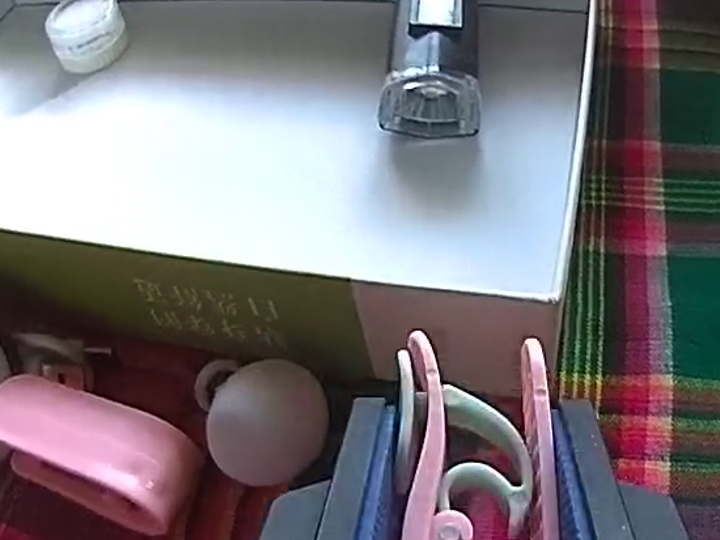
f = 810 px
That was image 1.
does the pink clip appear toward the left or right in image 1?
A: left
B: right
A: left

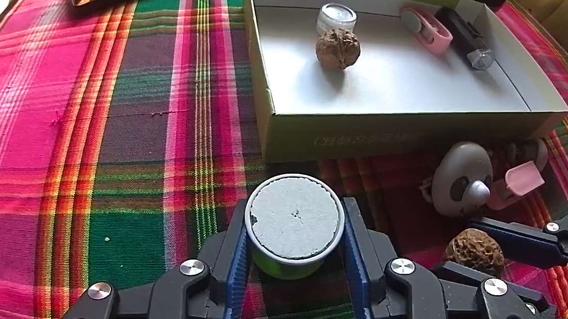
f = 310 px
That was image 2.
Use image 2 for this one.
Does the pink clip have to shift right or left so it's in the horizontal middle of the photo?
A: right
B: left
B: left

